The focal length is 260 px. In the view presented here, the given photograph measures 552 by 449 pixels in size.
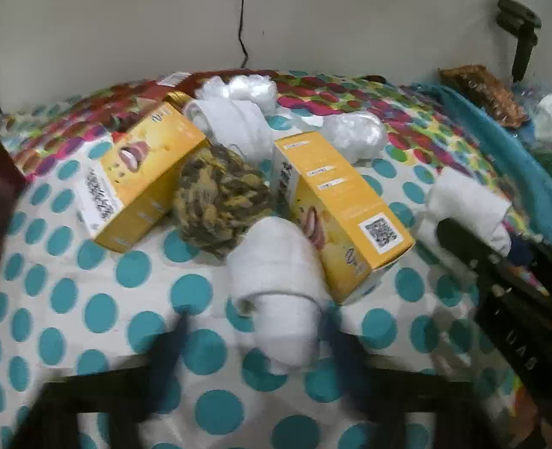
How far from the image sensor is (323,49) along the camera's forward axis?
29.4cm

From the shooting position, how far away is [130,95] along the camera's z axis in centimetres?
24.9

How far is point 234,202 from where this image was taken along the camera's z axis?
12.0 cm

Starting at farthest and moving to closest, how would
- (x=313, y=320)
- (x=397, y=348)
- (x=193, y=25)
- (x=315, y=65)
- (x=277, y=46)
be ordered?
(x=315, y=65)
(x=277, y=46)
(x=193, y=25)
(x=397, y=348)
(x=313, y=320)

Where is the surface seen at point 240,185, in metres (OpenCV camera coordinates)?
(-0.016, -0.018, 0.119)

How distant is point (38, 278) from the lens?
0.12 meters

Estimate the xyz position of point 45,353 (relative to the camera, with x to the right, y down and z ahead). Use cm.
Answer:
(-13.8, 7.7, 9.7)

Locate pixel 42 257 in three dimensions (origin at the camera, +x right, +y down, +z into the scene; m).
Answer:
(-0.166, 0.021, 0.131)

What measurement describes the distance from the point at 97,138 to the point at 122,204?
143 millimetres

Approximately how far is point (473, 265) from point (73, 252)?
25.0 centimetres

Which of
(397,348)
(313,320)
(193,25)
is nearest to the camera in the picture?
(313,320)

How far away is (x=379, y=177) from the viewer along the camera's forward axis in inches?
8.16

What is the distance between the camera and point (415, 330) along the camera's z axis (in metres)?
0.14

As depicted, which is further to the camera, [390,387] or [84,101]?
[84,101]

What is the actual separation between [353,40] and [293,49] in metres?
0.09

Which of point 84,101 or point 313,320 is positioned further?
point 84,101

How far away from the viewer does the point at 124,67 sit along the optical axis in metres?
0.26

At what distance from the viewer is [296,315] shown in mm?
106

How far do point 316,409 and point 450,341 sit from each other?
101mm

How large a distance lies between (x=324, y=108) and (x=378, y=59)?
164 millimetres

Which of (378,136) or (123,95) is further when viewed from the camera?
(123,95)

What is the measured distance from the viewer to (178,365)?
0.371ft

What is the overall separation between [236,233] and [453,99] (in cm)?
39.7
